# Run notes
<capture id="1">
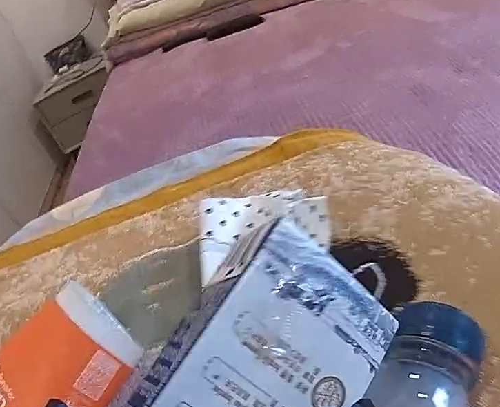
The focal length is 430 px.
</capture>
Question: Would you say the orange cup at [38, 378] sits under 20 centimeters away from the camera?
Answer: Yes.

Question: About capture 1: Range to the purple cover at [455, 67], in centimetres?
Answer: 74 centimeters.

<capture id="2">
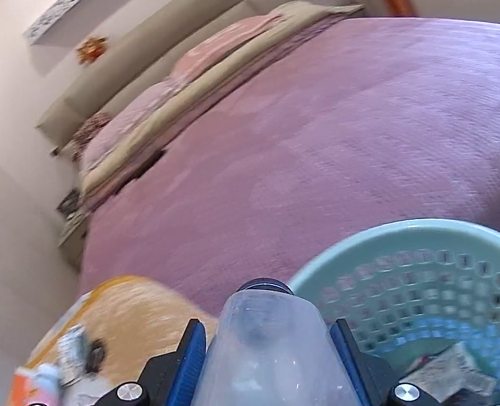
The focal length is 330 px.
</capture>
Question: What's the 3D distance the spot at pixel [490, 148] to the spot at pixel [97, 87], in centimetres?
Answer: 212 centimeters.

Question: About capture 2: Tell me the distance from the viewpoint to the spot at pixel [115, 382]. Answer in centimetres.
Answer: 30 centimeters.

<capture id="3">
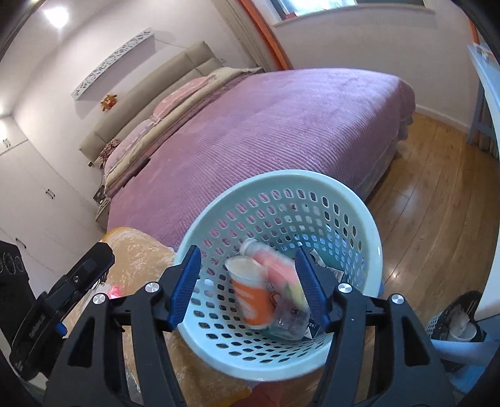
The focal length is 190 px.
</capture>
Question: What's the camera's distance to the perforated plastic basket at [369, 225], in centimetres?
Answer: 17 centimeters.

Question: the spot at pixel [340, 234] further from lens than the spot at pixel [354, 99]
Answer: No.

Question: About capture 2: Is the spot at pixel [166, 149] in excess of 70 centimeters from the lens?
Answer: Yes.

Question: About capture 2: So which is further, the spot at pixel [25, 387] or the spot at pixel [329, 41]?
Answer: The spot at pixel [329, 41].

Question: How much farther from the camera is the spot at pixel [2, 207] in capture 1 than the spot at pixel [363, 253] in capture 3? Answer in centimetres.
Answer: 134 centimeters.

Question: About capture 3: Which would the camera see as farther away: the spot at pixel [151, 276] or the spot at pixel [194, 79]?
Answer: The spot at pixel [194, 79].

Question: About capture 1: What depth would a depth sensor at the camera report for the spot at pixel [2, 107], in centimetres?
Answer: 170 centimeters.

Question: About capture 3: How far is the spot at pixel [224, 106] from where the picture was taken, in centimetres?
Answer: 120 centimeters.

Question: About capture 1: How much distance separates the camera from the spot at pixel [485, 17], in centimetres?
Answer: 93 centimeters.

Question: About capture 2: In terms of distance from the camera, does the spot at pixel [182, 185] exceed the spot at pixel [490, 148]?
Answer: Yes.

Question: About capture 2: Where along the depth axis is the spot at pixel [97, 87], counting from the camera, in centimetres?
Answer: 191 centimeters.

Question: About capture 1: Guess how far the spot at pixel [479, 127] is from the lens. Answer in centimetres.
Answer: 59 centimeters.

